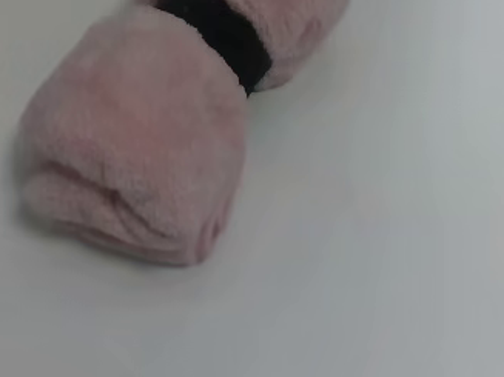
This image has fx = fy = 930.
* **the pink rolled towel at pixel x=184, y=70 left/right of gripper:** left
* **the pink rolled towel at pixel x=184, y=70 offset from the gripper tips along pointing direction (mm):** 252
